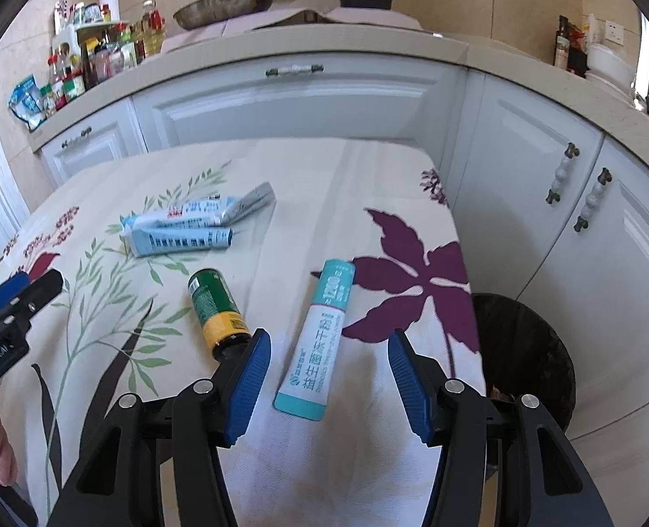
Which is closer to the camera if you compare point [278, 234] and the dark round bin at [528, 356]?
point [278, 234]
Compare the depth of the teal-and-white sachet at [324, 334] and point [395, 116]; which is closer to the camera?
teal-and-white sachet at [324, 334]
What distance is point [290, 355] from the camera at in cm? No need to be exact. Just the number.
13
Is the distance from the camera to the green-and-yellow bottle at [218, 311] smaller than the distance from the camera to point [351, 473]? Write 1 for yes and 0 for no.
0
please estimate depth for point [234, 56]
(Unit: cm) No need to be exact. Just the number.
40
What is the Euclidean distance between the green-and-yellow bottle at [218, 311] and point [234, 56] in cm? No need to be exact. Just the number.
53
